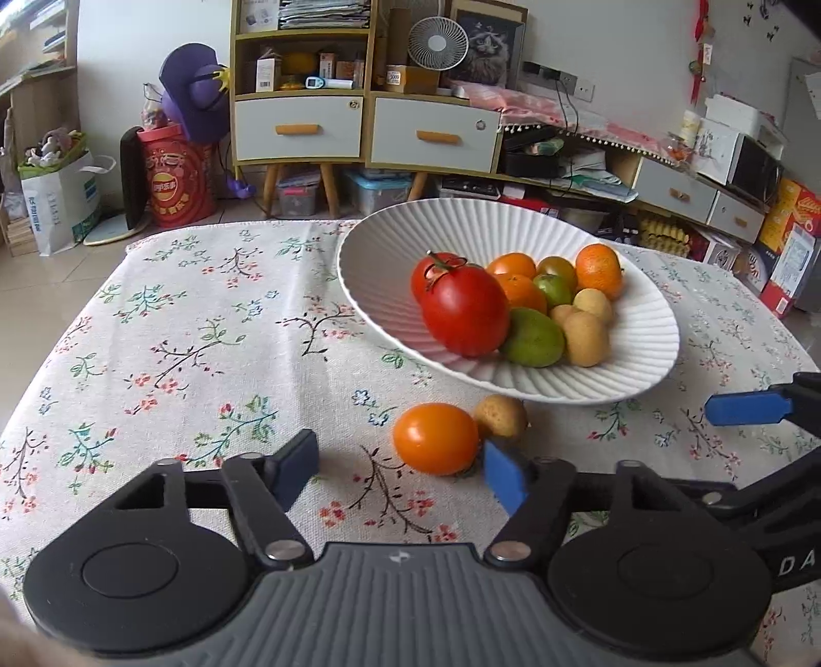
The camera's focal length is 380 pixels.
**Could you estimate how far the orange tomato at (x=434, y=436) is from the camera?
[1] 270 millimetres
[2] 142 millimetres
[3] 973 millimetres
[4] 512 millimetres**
2

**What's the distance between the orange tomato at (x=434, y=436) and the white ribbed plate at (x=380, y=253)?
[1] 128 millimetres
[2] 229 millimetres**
1

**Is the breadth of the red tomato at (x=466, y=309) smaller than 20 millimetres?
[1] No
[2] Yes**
1

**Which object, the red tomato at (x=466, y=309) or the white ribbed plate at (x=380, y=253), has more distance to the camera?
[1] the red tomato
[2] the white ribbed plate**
2

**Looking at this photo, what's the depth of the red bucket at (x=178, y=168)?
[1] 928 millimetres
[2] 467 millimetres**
1

